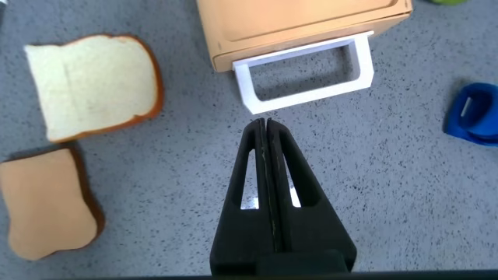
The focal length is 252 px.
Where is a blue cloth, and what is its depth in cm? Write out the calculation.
Location: (475, 115)
Opposite edges: (470, 84), (470, 141)
Size in pixels = 141 − 84 = 57 px
True size ≈ 7.0 cm
Distance from the camera = focal length × true size / size in pixels = 252 × 7.0 / 57 = 30.9 cm
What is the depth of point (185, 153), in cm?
30.6
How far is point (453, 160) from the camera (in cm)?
32.7
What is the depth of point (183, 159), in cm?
30.6
